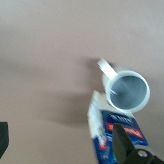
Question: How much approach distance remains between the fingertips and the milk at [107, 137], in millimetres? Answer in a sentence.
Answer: In the pointing direction, the distance still to close between the jaws and the milk at [107, 137] is 113 mm.

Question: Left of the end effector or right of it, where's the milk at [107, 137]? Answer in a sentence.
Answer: The milk at [107, 137] is positioned to the gripper's right.

